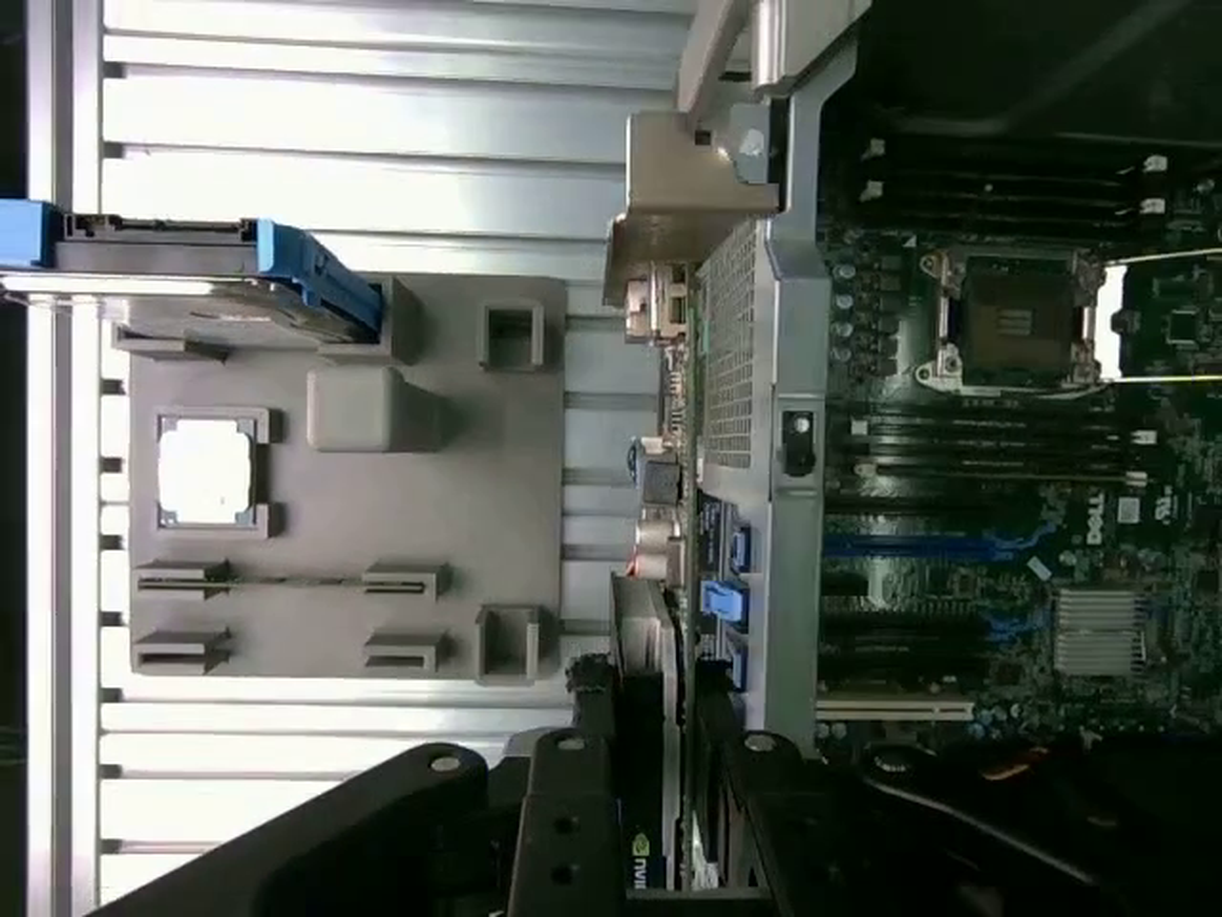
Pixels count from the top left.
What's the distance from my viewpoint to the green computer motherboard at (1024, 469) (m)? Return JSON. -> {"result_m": 0.382}
